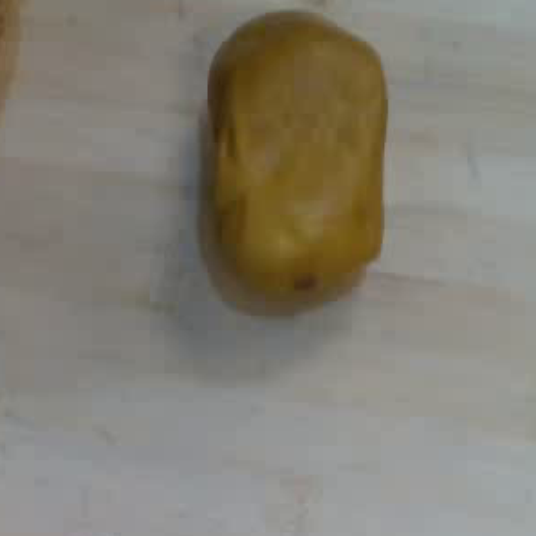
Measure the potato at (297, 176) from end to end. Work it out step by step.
True span ≈ 9.2 cm
Endpoints: (297, 13), (297, 300)
Apparent span = 300 - 13 = 287 px
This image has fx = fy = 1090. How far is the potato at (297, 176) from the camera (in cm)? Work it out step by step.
Distance = focal length * true span / apparent span = 1090 * 9.2 / 287 = 34.9 cm
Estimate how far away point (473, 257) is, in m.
0.366
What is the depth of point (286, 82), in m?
0.336
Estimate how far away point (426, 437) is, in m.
0.352
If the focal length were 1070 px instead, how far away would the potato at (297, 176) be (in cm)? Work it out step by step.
Distance = focal length * true span / apparent span = 1070 * 9.2 / 287 = 34.3 cm
